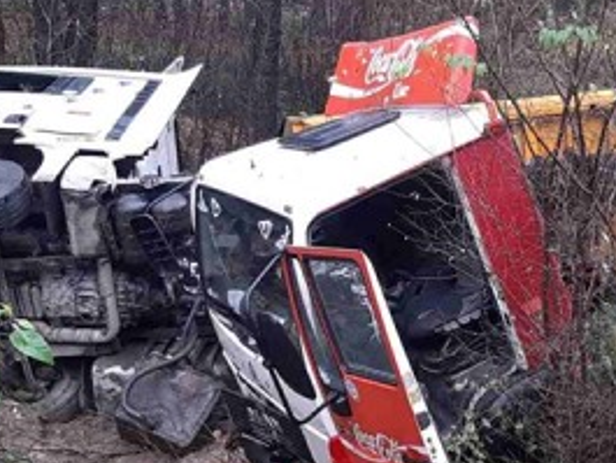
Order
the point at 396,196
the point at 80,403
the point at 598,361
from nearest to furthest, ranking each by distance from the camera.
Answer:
the point at 598,361
the point at 396,196
the point at 80,403

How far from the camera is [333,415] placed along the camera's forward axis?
206 inches

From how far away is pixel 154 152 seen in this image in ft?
29.0

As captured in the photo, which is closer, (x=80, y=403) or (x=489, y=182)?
(x=489, y=182)

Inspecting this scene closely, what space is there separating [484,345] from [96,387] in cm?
335

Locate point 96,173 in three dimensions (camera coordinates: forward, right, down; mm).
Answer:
(8095, -1325, -356)

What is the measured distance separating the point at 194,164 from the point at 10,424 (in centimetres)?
554

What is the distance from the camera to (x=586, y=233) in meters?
4.68

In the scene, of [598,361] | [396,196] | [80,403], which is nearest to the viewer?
[598,361]

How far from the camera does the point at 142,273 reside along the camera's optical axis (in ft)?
26.7

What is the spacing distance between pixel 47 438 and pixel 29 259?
118cm

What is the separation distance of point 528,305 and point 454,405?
1.99ft

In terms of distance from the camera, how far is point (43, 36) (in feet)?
48.2

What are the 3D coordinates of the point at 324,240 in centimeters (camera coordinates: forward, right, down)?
(548, 7, 4)

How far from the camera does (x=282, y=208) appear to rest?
17.3 feet

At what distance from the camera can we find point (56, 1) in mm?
14963

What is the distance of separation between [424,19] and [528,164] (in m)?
4.11

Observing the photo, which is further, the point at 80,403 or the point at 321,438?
the point at 80,403

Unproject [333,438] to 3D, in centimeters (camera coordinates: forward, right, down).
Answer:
(533, 11, 90)

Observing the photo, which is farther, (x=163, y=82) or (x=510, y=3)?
(x=163, y=82)

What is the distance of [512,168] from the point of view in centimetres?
537

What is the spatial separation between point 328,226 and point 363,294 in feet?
2.31

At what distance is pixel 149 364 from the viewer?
24.7ft
